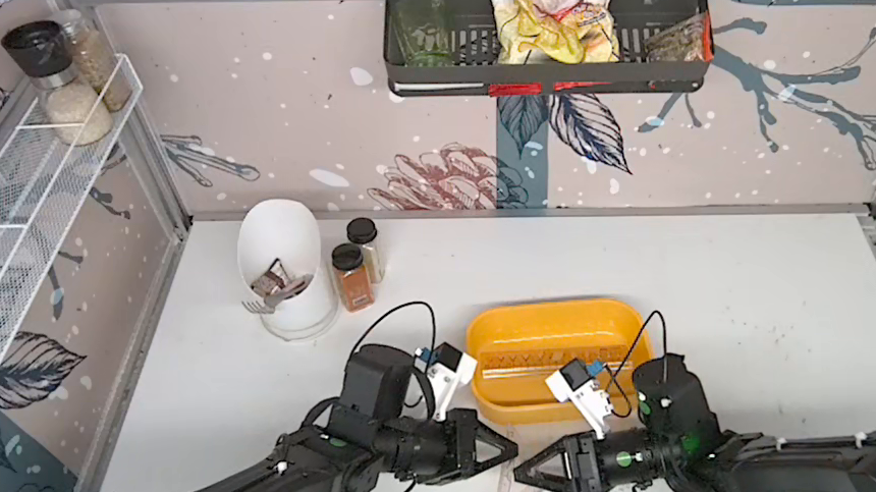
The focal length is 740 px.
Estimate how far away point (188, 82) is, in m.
1.089
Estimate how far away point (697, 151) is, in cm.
121.1
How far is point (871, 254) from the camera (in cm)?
117.8
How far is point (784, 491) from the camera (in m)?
0.624
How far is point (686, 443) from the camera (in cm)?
73.6
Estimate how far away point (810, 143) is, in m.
1.206
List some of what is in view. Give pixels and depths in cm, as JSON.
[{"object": "glass jar on shelf", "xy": [95, 60], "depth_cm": 86.4}, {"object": "white egg-shaped container", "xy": [283, 265], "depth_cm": 108.2}, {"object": "brown spice bottle", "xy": [353, 276], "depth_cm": 105.3}, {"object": "black lid spice jar", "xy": [43, 48], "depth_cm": 78.5}]
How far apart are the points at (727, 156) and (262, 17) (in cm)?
74.7
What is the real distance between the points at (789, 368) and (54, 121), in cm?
99.4
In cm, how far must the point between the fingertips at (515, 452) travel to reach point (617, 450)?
11.9
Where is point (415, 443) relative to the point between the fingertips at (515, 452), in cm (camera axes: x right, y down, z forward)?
-10.5, -3.0, -8.6
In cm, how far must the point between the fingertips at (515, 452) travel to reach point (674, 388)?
21.0
